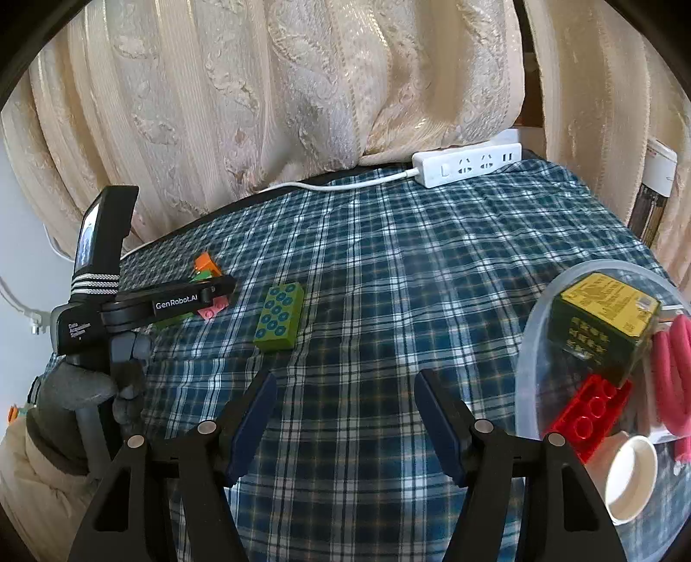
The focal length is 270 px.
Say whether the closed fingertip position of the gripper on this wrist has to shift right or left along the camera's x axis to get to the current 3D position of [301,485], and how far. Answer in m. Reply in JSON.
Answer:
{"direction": "left", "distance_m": 0.028}

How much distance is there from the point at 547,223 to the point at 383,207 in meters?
0.197

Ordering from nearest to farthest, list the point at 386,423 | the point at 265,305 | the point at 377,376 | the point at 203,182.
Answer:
1. the point at 386,423
2. the point at 377,376
3. the point at 265,305
4. the point at 203,182

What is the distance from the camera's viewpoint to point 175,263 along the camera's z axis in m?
0.370

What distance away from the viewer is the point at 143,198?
0.412 meters

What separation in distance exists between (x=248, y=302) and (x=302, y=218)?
14.5 cm

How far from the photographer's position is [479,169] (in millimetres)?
308

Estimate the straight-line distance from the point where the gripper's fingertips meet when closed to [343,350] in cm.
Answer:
5.7

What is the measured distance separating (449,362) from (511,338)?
4.8 centimetres

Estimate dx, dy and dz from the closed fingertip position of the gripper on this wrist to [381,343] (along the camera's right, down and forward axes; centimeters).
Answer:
(2.2, -0.9, 5.2)

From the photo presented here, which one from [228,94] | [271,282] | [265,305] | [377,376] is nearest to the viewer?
[377,376]

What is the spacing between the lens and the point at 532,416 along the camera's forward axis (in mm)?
94

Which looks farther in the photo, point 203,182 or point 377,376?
point 203,182

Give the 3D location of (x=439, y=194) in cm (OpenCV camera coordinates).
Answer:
(11.6, -13.7, 30.0)

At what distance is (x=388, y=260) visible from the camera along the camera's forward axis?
0.240 m

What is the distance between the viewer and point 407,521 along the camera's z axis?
102 mm

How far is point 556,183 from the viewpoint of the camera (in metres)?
0.264

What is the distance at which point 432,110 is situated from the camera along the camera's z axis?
29.7 centimetres

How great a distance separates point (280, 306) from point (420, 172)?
24.7 centimetres

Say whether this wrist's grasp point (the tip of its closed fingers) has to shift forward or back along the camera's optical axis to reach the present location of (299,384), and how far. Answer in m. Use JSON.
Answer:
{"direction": "forward", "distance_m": 0.047}

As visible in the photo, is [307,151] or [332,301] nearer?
[332,301]

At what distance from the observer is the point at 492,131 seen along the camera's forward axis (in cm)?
26.3

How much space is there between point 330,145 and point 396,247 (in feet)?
0.687

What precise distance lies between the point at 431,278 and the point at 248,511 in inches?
8.62

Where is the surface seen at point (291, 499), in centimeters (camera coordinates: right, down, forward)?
(-3.3, 11.5, 12.3)

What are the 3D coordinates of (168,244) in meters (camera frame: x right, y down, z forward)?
(-0.370, -0.124, 0.451)
